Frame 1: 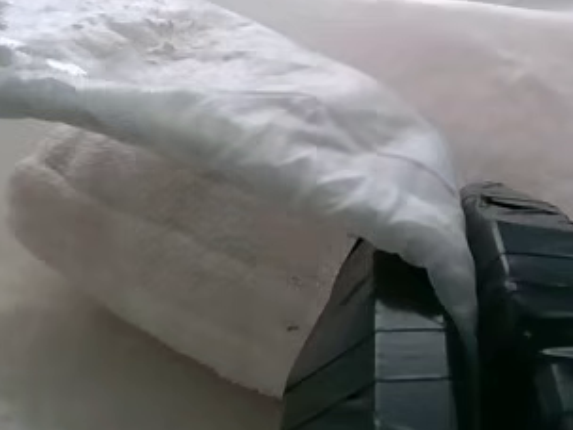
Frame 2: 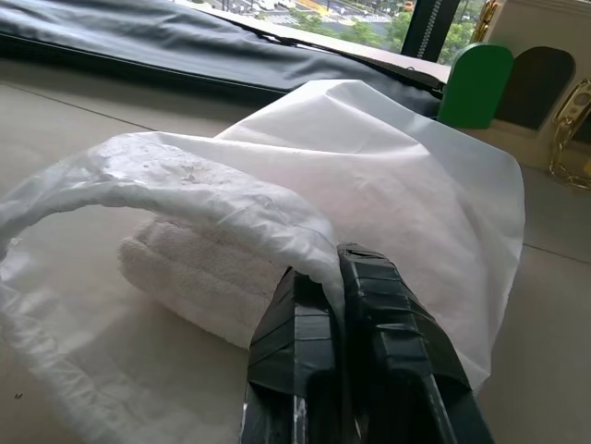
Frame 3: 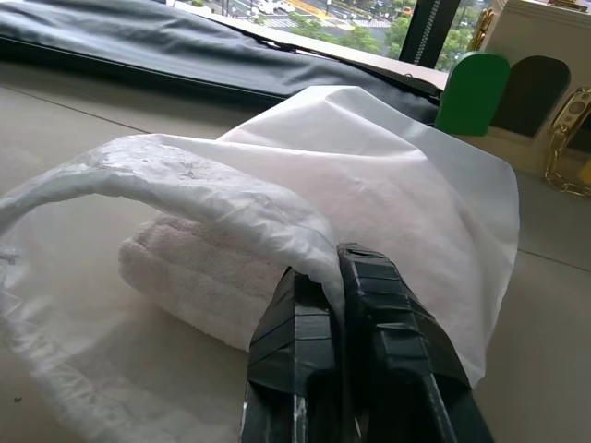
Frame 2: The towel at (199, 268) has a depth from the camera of 5.1 in.
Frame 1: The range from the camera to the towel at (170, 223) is 4.9 in.
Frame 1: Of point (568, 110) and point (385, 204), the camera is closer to point (385, 204).
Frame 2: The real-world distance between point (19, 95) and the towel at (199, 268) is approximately 12.3 in.
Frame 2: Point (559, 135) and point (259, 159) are 13.8 in apart.
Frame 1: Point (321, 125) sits 3.0 in from the camera.
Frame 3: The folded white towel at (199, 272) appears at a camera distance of 5.1 in.
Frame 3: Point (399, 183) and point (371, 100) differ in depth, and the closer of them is point (399, 183).
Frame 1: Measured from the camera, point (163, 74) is 3.3 in away.
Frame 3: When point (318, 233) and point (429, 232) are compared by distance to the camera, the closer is point (318, 233).
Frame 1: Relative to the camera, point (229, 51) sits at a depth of 3.6 in.
